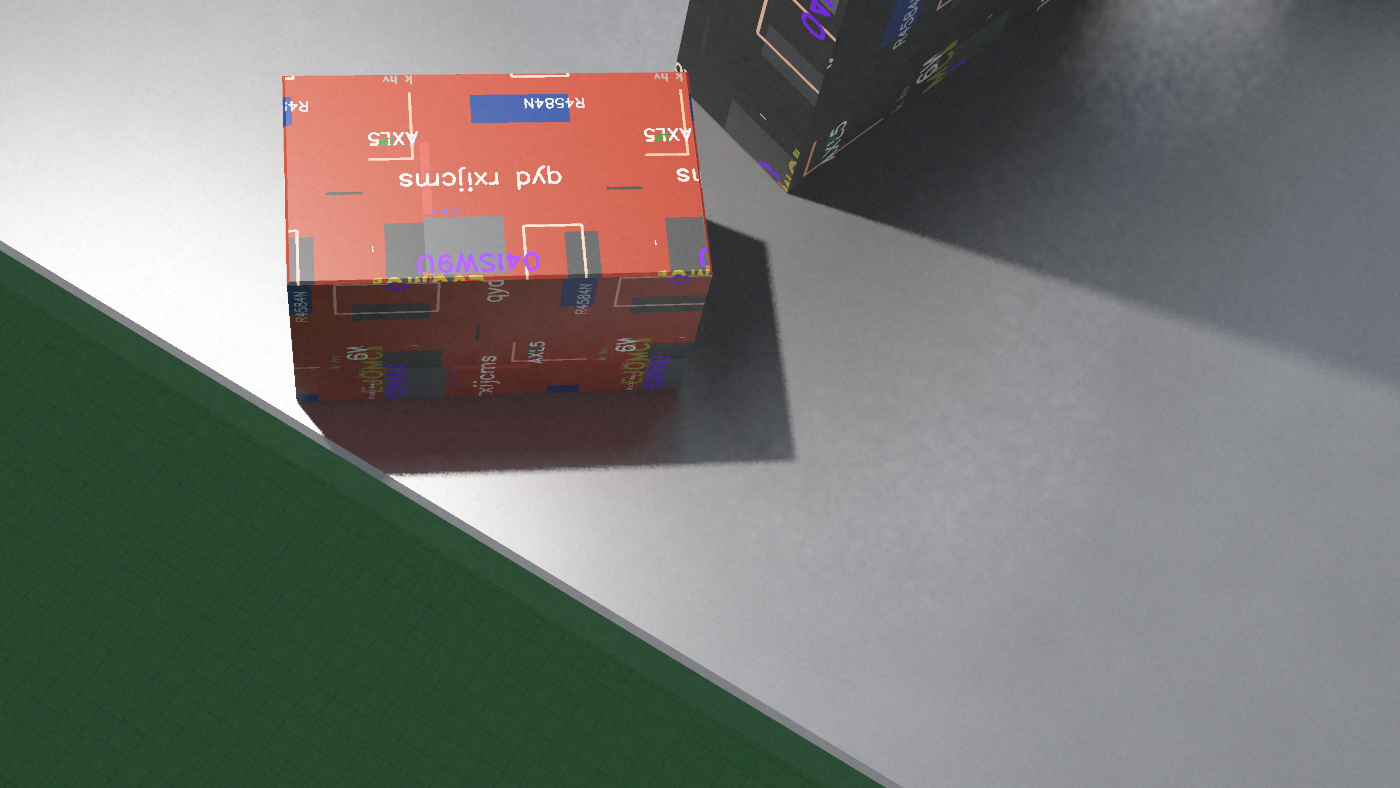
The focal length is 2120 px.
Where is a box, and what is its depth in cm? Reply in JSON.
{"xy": [491, 233], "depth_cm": 57.7}
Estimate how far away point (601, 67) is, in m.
0.693
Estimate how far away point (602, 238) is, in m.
0.581
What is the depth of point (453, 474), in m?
0.622
